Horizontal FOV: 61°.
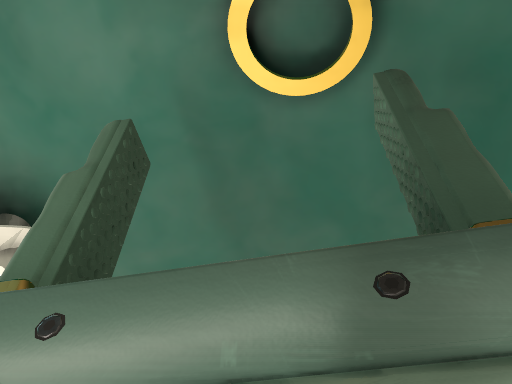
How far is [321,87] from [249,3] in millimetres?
47

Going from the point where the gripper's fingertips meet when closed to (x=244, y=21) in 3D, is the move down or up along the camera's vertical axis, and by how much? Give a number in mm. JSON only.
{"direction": "up", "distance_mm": 44}

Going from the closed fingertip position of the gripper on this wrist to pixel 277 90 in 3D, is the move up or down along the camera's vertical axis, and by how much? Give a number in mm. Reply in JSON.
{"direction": "up", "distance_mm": 21}

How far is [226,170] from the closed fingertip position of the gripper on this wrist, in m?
0.088

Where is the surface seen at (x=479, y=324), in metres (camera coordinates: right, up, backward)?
(0.027, -0.016, -0.052)

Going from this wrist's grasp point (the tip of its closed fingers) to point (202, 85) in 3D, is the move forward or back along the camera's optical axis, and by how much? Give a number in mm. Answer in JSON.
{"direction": "forward", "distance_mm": 56}

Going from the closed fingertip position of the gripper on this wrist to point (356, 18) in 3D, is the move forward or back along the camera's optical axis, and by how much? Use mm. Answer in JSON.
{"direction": "forward", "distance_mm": 23}

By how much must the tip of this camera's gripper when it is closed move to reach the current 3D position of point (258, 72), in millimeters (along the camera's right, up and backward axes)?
(2, 27, -37)

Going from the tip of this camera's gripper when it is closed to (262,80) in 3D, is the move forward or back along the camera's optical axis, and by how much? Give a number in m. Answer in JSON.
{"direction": "forward", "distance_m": 0.040}

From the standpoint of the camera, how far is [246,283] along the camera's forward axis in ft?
0.212

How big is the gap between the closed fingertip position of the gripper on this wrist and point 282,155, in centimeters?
8.1

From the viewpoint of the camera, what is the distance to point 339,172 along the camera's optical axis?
0.774 ft

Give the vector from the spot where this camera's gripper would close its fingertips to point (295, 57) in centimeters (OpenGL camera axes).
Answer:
(1.9, 3.6, -4.6)

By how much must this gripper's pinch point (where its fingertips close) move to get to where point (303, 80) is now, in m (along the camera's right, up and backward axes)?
(0.021, 0.024, -0.039)

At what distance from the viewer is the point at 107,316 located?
0.065 metres

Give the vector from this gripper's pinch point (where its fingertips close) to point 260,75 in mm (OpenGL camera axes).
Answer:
(3, 26, -38)

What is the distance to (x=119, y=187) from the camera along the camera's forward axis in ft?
0.429

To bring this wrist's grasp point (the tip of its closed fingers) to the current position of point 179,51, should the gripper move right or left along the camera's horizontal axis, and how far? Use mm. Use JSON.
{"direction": "left", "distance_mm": 34}

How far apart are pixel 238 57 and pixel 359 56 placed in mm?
51
